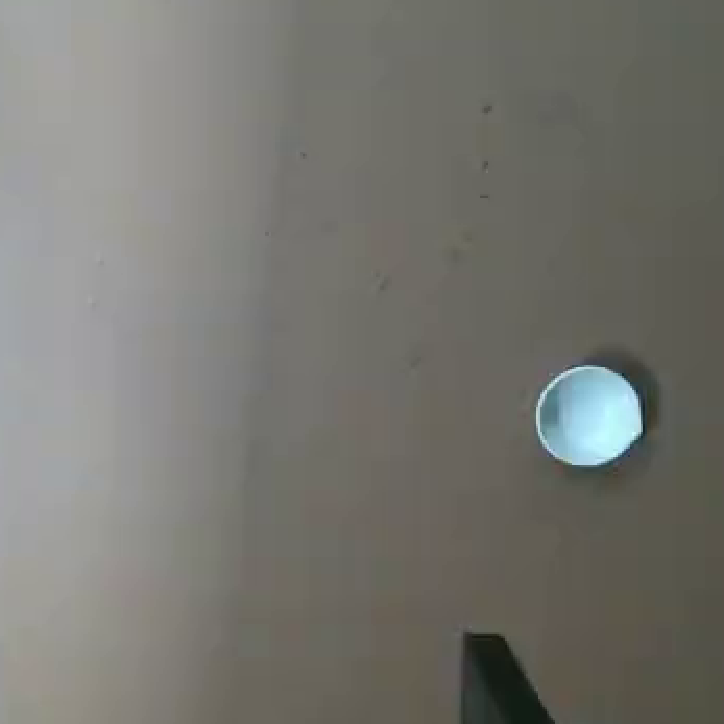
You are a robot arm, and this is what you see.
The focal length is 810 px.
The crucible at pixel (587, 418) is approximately 69 mm in width.
